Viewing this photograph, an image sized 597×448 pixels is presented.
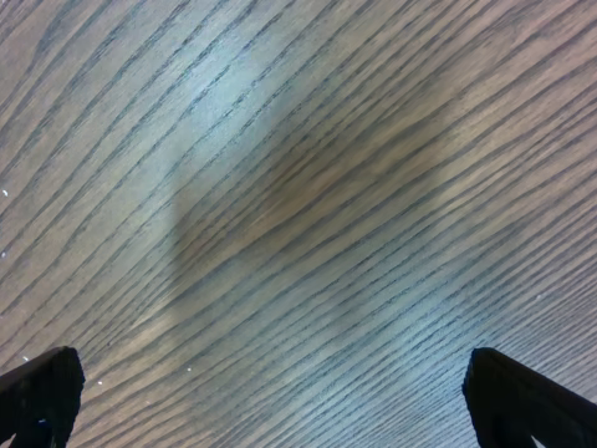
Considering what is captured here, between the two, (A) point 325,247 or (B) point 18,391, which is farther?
(A) point 325,247

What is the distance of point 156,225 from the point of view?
0.579 ft

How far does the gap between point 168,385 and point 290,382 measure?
0.198 ft

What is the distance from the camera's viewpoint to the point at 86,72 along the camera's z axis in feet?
0.525

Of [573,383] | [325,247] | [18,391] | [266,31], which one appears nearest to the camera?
[18,391]

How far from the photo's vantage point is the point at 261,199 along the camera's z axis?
17.5cm

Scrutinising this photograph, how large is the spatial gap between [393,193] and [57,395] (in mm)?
141

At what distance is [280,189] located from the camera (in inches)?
6.88

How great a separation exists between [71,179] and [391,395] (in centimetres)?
18.0

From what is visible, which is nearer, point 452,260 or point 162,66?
point 162,66

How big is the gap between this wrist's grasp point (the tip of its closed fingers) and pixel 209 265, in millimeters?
94

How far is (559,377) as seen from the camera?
0.201 meters

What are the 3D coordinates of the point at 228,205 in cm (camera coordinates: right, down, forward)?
(-3.1, -0.8, 17.6)

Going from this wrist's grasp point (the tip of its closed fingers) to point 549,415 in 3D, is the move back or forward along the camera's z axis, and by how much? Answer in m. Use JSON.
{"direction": "back", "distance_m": 0.025}

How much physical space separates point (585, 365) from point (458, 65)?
0.499ft

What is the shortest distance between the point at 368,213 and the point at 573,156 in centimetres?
8.8

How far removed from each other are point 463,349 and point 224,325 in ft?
0.371

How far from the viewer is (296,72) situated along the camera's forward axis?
0.538 feet

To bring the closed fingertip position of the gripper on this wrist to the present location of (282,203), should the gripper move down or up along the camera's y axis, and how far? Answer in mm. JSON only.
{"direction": "up", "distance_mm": 43}

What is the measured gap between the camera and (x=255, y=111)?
0.167 m

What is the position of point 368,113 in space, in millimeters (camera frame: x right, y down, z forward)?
(29, -45, 169)

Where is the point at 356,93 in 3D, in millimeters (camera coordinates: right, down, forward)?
(23, -53, 167)

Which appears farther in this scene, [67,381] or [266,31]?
[266,31]

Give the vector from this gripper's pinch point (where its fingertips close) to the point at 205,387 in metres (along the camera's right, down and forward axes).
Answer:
(-0.038, 0.046, 0.102)

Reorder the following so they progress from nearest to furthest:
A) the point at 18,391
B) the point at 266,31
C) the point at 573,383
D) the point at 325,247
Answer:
the point at 18,391 < the point at 266,31 < the point at 325,247 < the point at 573,383

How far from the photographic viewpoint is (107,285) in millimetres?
182

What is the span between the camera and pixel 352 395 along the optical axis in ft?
0.655
